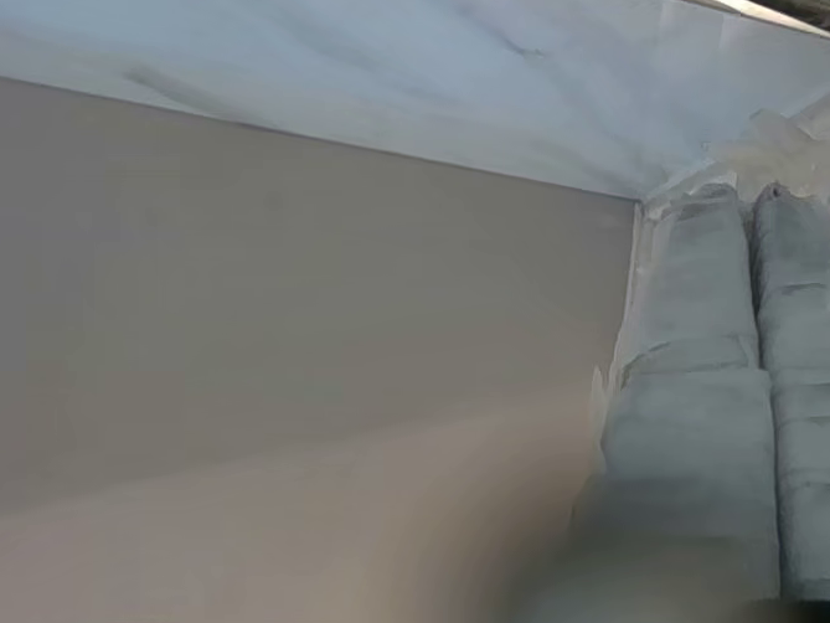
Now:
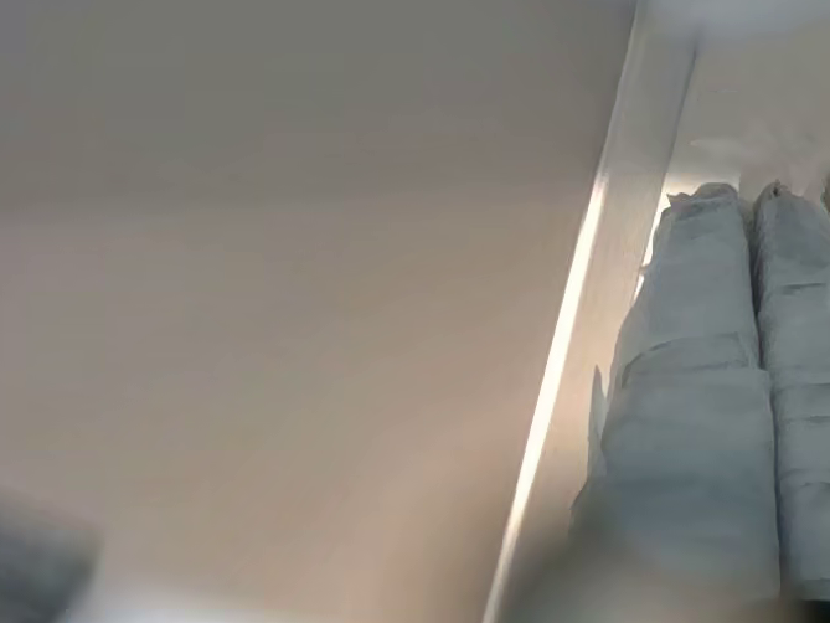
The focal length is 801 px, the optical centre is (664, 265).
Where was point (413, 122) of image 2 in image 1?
[432, 348]
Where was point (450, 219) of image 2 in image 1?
[477, 440]
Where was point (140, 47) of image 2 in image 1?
[163, 313]
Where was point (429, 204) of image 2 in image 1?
[454, 427]
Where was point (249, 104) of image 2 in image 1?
[270, 354]
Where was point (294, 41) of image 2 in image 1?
[311, 287]
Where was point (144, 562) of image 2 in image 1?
out of view
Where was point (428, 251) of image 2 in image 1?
[457, 476]
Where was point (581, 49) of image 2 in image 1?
[587, 254]
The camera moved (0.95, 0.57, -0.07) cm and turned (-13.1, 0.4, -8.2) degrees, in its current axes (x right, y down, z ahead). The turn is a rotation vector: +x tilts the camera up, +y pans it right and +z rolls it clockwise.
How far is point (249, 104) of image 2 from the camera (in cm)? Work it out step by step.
Match in image 1: (270, 354)
Lens distortion: small
With the camera's turn undone = (270, 354) rotated by (13.1, -0.4, 8.2) degrees = (264, 112)
Shift in x = 264 - 249 = 15 px
Pixels from centre = 264 - 664 = -400 px
Depth = (focal length * move right - pixels from centre * move ahead) / shift = (801 * 0.95 - (-400) * (-0.07)) / 15 = (760.95 - 28) / 15 = 732.95 / 15 = 48.9 cm
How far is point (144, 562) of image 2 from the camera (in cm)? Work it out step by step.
Match in image 1: out of view, so can't triangulate
Estimated depth ≈ 50.6 cm
